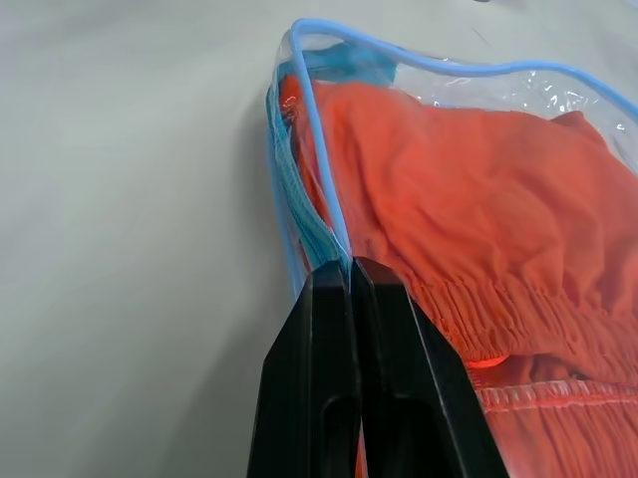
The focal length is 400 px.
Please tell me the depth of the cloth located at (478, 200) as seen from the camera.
around 5.7 inches
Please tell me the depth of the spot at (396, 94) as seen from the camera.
around 6.4 inches
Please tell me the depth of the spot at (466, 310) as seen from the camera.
around 4.6 inches
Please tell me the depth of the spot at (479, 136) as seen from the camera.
around 6.5 inches
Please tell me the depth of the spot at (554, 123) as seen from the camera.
around 7.1 inches
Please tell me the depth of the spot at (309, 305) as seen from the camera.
around 2.8 inches
